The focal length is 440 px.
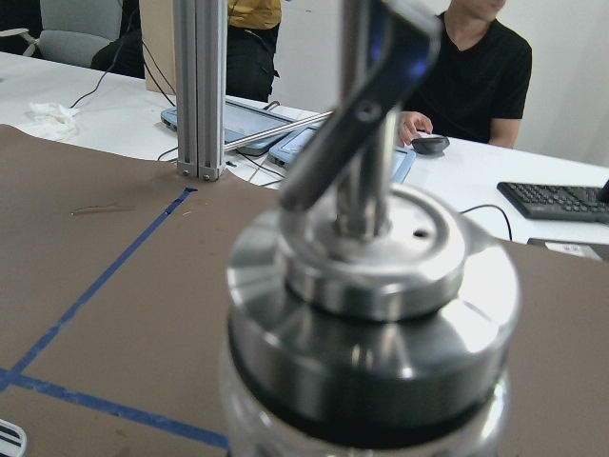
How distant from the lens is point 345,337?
0.142 metres

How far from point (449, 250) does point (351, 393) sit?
5.8cm

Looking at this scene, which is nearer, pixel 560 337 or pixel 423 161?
pixel 560 337

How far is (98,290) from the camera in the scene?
0.454m

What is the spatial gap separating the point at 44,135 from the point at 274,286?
0.994 metres

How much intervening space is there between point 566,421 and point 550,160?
0.995m

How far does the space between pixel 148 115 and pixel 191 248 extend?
29.16 inches

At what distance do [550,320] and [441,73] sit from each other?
1.099 meters

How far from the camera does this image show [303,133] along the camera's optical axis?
1084mm

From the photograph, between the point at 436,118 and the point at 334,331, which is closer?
the point at 334,331

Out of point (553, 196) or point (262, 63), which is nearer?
point (553, 196)

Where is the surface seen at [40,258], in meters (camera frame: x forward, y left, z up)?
(0.485, 0.293, -0.035)

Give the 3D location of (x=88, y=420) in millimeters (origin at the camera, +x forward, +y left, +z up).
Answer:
(337, 167, -148)

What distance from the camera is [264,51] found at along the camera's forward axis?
1543 mm

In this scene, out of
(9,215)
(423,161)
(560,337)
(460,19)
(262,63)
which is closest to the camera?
(560,337)

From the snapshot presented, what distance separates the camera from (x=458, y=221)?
16.4cm

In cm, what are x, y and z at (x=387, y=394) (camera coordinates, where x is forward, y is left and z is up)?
(13.9, -2.6, -5.3)

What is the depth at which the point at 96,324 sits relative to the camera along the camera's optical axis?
41.8 centimetres

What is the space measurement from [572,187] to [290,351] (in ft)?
3.631

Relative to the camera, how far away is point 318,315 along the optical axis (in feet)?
0.484

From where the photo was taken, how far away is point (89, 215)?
0.564m

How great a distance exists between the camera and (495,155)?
1189 mm

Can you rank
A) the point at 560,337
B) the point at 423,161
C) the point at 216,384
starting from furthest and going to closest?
1. the point at 423,161
2. the point at 560,337
3. the point at 216,384
